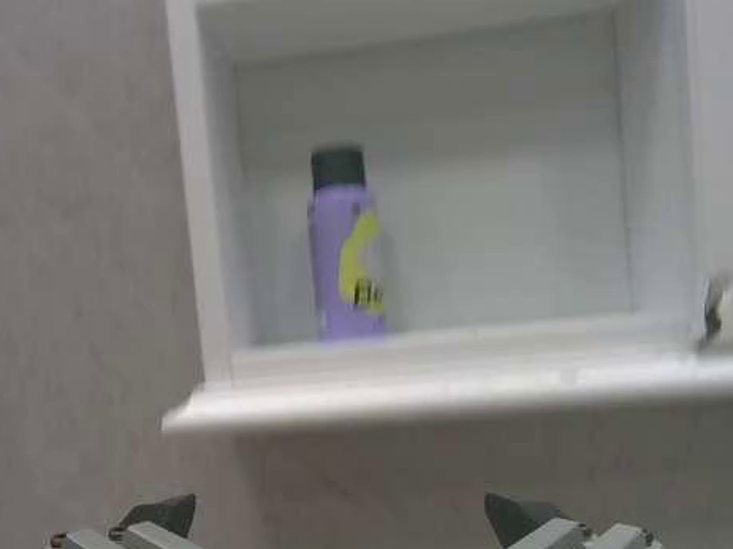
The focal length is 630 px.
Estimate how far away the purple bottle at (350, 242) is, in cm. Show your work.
Physical size ≈ 4.1 cm
Edge pixels: (312, 245), (375, 241)
Size in pixels = √((375 - 312)² + (245 - 241)²) = 63 px
Distance = focal length · physical size / size in pixels = 630 · 4.1 / 63 = 41.0 cm
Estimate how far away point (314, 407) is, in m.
0.36
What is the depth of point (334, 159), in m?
0.40
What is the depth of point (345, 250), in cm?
39.7
